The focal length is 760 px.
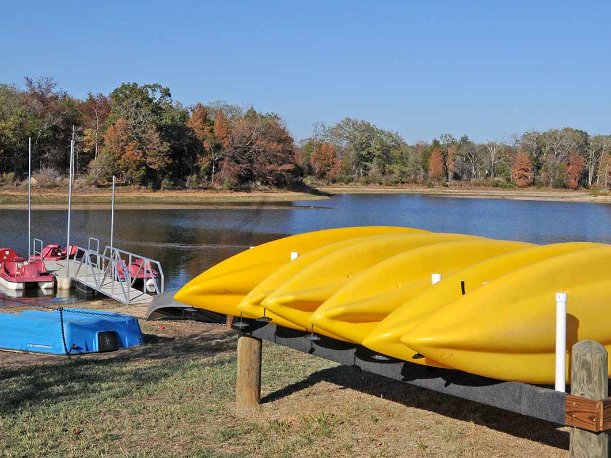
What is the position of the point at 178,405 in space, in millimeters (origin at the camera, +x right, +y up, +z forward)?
(-921, -1287, 5606)

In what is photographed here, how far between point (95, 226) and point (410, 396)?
33.4 meters

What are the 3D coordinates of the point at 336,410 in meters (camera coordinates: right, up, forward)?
(0.23, -1.31, 5.51)

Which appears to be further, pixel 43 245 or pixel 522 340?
pixel 43 245

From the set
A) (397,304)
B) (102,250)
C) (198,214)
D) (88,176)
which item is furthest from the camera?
(88,176)

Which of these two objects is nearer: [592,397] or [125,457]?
[592,397]

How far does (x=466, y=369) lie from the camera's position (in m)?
3.81

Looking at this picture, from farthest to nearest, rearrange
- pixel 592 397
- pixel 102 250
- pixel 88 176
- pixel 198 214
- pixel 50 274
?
pixel 88 176 → pixel 198 214 → pixel 102 250 → pixel 50 274 → pixel 592 397

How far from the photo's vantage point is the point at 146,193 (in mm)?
62525

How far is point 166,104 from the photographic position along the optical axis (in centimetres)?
6908

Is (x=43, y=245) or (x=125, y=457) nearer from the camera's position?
(x=125, y=457)

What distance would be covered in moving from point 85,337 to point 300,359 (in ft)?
8.62

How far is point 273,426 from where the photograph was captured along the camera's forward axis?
512 centimetres

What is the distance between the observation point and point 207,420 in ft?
17.3

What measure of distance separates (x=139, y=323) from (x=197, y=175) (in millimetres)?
60667

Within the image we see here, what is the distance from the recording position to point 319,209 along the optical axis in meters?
58.4

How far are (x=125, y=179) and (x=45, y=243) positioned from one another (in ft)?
118

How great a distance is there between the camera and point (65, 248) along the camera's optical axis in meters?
24.8

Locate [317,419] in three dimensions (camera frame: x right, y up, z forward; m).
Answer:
(0.08, -1.31, 5.24)

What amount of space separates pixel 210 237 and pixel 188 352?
2568 centimetres

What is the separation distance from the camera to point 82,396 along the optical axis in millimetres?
5847

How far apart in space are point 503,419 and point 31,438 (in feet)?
10.1

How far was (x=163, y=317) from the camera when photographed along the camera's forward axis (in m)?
9.44
